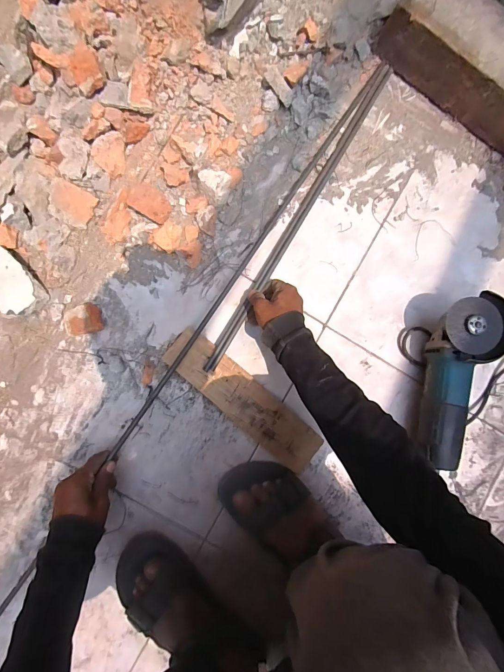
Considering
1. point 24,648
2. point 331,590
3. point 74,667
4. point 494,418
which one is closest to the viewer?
point 331,590

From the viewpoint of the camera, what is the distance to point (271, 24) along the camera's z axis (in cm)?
55.1

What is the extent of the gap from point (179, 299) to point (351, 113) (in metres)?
0.435

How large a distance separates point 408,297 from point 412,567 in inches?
18.58

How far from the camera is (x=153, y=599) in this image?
1.521ft

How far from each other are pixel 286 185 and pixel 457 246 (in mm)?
321

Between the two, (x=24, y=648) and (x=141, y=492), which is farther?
(x=141, y=492)

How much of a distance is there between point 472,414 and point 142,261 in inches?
24.05

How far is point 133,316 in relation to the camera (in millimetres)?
525

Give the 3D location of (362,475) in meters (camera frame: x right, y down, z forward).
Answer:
(0.124, 0.157, 0.370)

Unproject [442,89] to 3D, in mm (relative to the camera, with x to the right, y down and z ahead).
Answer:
(320, -413, 571)

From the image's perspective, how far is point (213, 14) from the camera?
47.1 centimetres

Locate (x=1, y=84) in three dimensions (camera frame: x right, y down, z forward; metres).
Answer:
(-0.426, -0.427, 0.557)

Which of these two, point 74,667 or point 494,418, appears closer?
point 74,667

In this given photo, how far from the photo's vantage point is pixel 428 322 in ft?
1.863

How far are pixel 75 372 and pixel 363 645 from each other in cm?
49.3

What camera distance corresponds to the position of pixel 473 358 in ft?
1.633

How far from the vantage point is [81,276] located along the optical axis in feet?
1.698

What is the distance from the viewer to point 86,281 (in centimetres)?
51.9

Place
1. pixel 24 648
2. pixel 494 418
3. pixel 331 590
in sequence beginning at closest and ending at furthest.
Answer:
pixel 331 590, pixel 24 648, pixel 494 418

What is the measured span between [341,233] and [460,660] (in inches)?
21.01

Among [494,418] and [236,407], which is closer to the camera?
[236,407]

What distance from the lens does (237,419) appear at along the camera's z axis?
0.524 m
